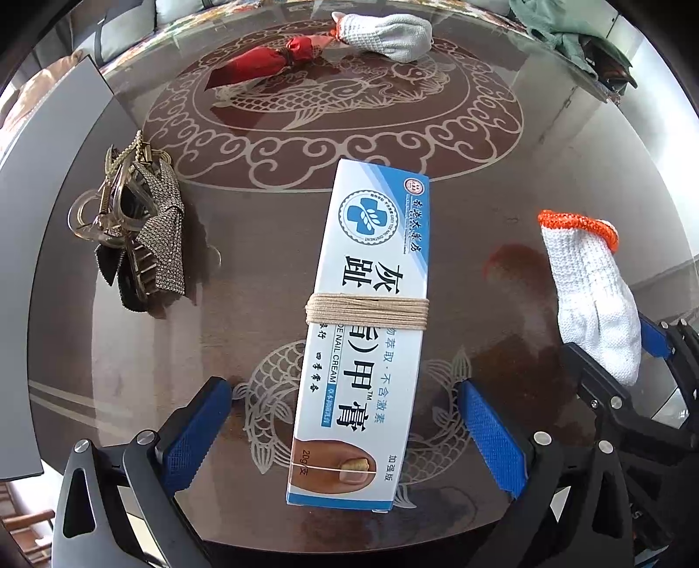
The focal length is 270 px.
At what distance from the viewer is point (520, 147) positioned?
18.5cm

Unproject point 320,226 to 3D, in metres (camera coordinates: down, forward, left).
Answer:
(-0.047, 0.163, 0.013)

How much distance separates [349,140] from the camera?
0.182 m

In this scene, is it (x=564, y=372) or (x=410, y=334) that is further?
(x=564, y=372)

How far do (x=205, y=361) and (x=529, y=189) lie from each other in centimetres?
27.7

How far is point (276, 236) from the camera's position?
0.162 metres

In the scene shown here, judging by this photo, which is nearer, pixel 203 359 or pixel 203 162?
pixel 203 359

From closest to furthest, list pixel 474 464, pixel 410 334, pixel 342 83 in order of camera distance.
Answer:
pixel 410 334
pixel 474 464
pixel 342 83

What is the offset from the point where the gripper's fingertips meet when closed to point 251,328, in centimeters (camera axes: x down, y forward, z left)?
(-2.0, 1.9, 5.2)

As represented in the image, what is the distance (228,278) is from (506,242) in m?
0.189

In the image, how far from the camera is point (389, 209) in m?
0.102

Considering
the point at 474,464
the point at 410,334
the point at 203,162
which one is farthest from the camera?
the point at 203,162

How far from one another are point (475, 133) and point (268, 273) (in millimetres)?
215

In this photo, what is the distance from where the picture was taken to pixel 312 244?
0.527 ft

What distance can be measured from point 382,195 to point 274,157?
121 millimetres

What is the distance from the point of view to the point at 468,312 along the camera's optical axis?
5.94 inches

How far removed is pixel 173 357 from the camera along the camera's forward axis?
14.6 cm

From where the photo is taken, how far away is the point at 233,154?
180 millimetres

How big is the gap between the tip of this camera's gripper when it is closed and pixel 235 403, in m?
0.066

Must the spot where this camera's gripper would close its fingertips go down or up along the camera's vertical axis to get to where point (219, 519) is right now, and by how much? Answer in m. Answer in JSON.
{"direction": "down", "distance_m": 0.107}

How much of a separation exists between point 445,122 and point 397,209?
0.167 metres

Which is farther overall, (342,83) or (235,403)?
(342,83)

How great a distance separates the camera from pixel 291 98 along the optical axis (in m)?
0.197

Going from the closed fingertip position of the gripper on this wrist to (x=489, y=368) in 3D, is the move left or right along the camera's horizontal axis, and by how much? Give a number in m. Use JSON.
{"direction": "right", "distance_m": 0.090}

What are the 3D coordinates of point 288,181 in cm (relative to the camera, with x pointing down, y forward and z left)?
(-8.4, 17.2, 3.7)

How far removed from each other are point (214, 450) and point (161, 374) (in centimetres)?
6.0

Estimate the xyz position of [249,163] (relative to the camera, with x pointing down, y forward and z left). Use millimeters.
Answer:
(-107, 177, 71)
